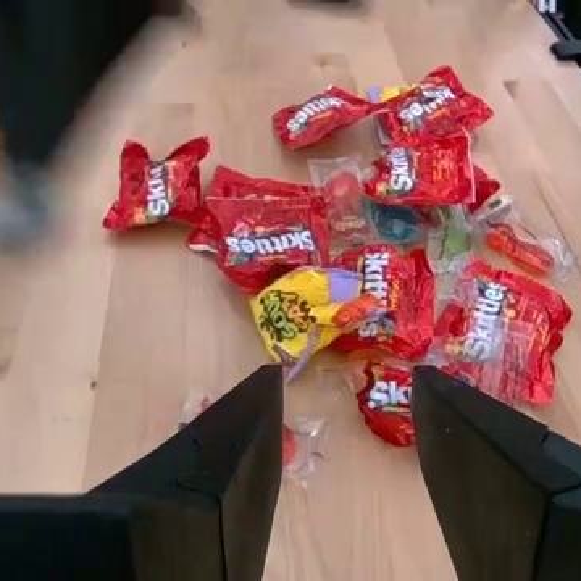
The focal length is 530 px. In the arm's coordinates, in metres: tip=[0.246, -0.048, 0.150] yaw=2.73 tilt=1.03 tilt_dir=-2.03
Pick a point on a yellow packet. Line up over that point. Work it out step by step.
Yellow packet: pixel (294, 312)
Spot straight below the gripper: (310, 560)
Gap right in the picture: about -0.011 m
Gap up in the picture: about 0.115 m
Picture right, in the arm's axes = (cos(yaw), sin(yaw)) = (cos(2.73), sin(2.73)) = (-0.916, 0.400)
Picture up, in the arm's axes = (-sin(yaw), cos(yaw)) = (-0.400, -0.916)
Move = gap right * picture right + gap up * picture up = -0.011 * (-0.916, 0.400) + 0.115 * (-0.400, -0.916) = (-0.036, -0.110) m
New position = tip + move = (0.246, -0.048) + (-0.036, -0.110) = (0.210, -0.158) m
Length of the move = sqrt((-0.036)^2 + (-0.110)^2) = 0.116 m
Lined up to begin with (within 0.02 m)? 0.116 >= 0.02, so no
